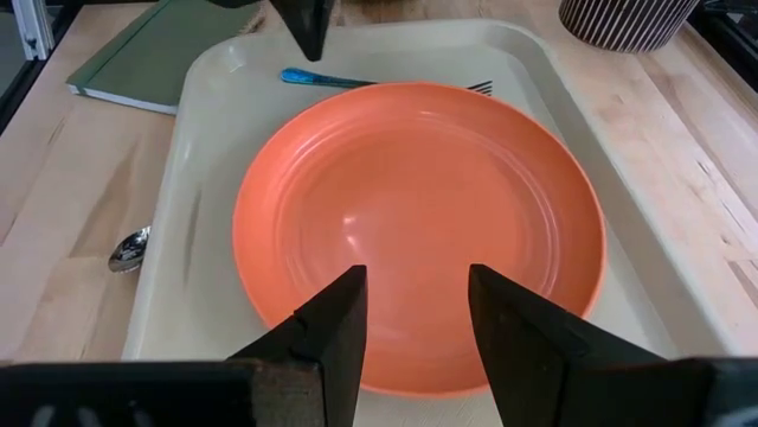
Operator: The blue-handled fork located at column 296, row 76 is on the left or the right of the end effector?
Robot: Left.
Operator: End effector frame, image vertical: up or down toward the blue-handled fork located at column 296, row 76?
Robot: Up.
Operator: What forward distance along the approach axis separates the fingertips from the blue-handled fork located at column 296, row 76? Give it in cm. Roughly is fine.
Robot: 30 cm.
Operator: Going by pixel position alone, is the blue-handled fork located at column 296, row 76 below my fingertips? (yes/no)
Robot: No.
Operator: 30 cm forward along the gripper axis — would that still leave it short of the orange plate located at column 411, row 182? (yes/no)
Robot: No.
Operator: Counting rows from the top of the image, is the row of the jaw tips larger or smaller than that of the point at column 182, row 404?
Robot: Smaller.
